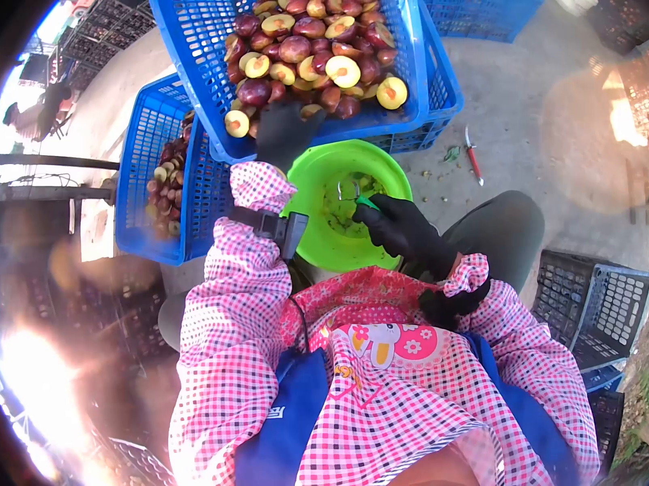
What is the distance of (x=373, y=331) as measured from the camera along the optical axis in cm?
28.0

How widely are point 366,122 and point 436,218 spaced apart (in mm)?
409

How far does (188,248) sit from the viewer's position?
55.8 centimetres

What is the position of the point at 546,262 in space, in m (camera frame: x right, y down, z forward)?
(0.707, 0.057, 0.559)

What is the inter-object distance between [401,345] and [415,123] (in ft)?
1.07

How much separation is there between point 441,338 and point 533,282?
690 millimetres

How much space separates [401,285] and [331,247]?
0.777 feet

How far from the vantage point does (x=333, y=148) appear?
488mm

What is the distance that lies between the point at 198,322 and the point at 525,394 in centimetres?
37.4

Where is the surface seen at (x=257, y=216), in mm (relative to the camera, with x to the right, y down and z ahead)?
(-89, -35, 322)

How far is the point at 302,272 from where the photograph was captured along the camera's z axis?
0.77m

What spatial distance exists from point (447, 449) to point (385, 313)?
277mm

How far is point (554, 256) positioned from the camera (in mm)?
505

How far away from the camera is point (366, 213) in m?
0.32

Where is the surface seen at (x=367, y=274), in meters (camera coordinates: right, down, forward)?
(0.085, 0.063, 0.489)

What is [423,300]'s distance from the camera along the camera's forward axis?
340 mm

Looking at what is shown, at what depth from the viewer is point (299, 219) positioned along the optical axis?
364 mm

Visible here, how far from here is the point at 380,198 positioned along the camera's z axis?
33.0 cm
